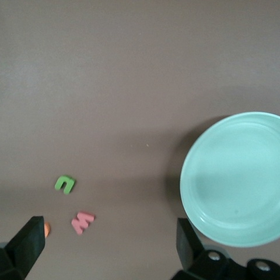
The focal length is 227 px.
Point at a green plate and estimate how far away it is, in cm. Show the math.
Location: (247, 178)
Edges: (246, 112), (246, 247)
Apparent size = 247 - 112 = 135 px
Physical size ≈ 19.9 cm
Depth = focal length · physical size / apparent size = 227 · 19.9 / 135 = 33.5 cm
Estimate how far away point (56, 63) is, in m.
0.31
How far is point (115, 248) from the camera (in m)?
0.36
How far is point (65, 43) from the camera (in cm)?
31.0
